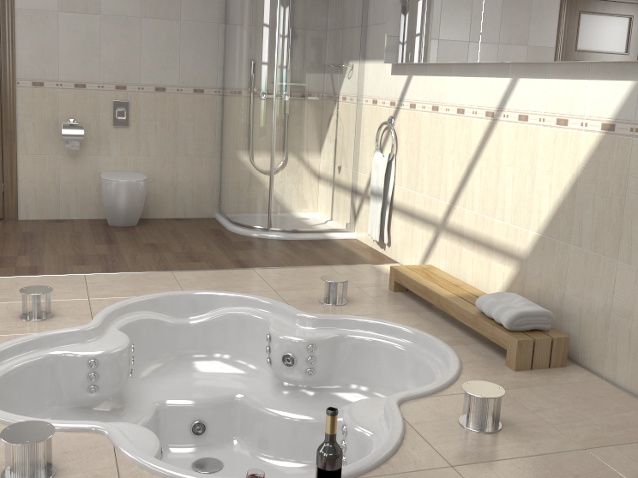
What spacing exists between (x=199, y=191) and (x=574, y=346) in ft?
11.9

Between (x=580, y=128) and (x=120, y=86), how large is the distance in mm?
3738

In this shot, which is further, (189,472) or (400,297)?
(400,297)

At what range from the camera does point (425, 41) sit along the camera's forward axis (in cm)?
447

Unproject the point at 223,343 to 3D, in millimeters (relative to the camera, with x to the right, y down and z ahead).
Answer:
(-512, 556, 4076)

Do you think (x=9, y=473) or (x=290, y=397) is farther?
(x=290, y=397)

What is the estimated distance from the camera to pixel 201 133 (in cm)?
612

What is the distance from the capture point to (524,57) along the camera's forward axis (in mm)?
3549

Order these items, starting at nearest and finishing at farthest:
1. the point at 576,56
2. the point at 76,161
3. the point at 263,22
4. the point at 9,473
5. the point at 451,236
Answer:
1. the point at 9,473
2. the point at 576,56
3. the point at 451,236
4. the point at 263,22
5. the point at 76,161

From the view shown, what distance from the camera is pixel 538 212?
3.62m

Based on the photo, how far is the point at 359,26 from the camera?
546 cm

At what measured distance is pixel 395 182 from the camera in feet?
16.7

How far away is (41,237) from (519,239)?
326 centimetres

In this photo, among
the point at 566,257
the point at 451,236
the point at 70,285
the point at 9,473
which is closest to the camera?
the point at 9,473

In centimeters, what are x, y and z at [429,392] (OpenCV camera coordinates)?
(42, 59, 294)

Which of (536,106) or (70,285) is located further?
(70,285)

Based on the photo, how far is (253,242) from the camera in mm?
5441

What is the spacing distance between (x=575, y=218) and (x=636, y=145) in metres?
0.47

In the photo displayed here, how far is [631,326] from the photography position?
10.0 feet

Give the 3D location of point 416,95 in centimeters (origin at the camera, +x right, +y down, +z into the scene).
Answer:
(61, -91, 478)

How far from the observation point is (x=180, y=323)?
13.2 ft

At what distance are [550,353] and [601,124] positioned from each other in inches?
39.1

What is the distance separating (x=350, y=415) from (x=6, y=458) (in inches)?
47.1
